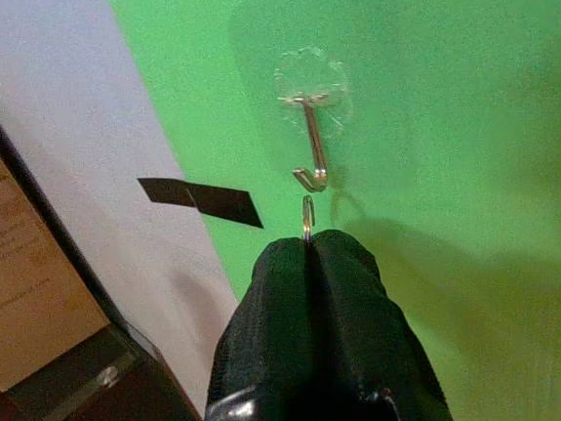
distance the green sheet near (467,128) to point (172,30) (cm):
9.5
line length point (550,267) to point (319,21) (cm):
6.8
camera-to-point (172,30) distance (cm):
12.3
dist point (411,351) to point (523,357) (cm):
4.7
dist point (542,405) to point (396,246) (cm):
5.1
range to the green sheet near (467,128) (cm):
7.4
